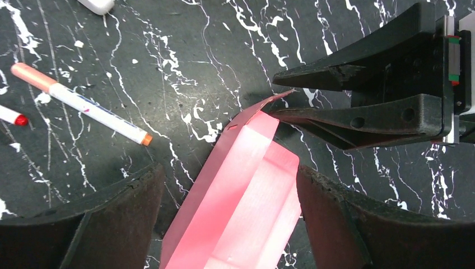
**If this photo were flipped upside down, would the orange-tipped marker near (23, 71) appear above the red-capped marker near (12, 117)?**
No.

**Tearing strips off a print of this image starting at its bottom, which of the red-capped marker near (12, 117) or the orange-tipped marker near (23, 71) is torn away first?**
The red-capped marker.

